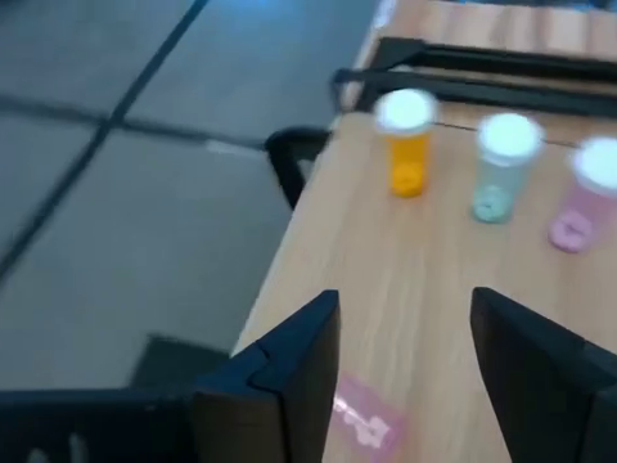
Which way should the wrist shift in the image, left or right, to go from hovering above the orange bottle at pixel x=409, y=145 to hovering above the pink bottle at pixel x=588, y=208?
right
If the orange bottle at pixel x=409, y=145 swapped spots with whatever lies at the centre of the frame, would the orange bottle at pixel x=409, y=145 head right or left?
left
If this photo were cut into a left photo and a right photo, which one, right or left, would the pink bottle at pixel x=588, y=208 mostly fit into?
right
